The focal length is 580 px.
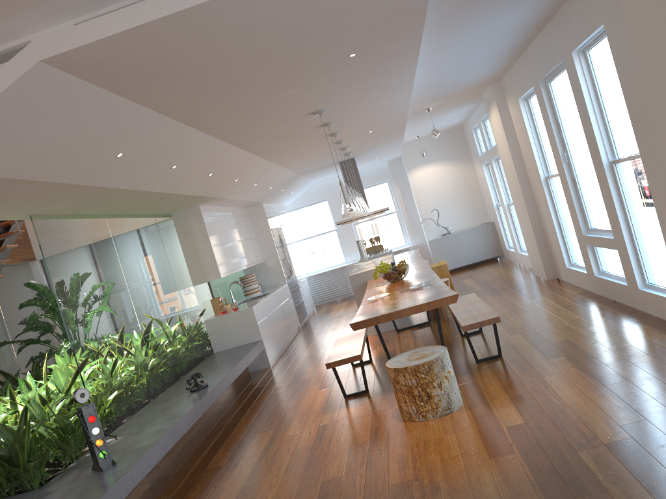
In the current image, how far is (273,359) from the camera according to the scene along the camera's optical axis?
25.5 feet

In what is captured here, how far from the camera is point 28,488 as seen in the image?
3.95 m

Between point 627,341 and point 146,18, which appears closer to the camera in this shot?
point 146,18

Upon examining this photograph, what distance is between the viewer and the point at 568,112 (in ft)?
18.5

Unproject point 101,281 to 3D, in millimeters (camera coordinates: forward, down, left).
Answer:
(5317, 297, 2137)

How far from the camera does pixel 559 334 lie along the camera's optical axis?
5.11 metres

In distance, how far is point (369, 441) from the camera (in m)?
3.95

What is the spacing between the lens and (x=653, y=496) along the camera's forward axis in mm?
2420

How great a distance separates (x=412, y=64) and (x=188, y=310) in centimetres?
419

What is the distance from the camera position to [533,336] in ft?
17.3

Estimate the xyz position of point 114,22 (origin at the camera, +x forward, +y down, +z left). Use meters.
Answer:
(2.45, -0.97, 0.93)

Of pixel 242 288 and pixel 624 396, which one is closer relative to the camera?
pixel 624 396

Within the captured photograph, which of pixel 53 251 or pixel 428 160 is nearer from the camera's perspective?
pixel 53 251

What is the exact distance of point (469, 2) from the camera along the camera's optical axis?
158 inches

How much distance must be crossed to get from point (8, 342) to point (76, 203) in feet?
10.8

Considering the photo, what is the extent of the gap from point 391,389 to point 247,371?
295 cm

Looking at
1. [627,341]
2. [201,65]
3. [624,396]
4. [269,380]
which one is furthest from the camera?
[269,380]

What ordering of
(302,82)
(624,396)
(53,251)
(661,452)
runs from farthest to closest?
(53,251), (302,82), (624,396), (661,452)

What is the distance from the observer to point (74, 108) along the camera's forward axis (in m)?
3.04

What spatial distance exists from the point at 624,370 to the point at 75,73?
12.3 ft

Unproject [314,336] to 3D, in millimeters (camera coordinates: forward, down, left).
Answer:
(8708, 1321, 280)

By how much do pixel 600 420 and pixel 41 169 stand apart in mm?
3548

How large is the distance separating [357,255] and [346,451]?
28.2 ft
